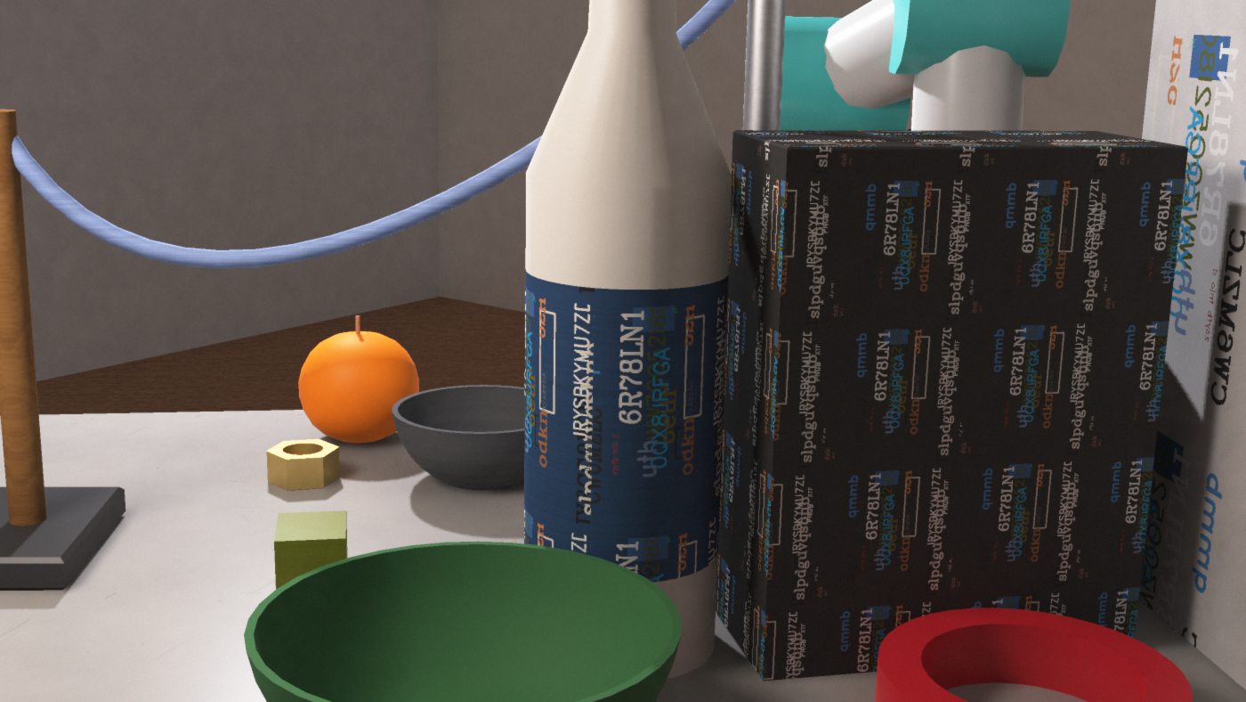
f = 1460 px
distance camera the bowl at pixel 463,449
727 millimetres
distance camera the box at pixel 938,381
537 millimetres
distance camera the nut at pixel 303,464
749 millimetres
